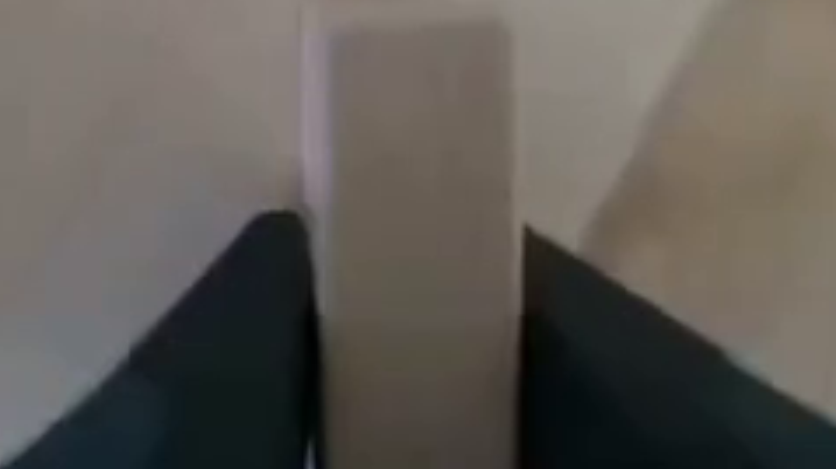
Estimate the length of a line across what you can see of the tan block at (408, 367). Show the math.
Physical span ≈ 1.4 cm
Edges: (323, 367), (515, 367)
Span in the image = 515 - 323 = 192 px
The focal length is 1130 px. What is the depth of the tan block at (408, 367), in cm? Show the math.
Depth = focal length × physical span / span in the image = 1130 × 1.4 / 192 = 8.2 cm
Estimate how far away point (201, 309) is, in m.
0.088
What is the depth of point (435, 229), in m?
0.082
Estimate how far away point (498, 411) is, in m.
0.083
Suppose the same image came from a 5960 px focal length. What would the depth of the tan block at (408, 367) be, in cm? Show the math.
Depth = focal length × physical span / span in the image = 5960 × 1.4 / 192 = 43.5 cm
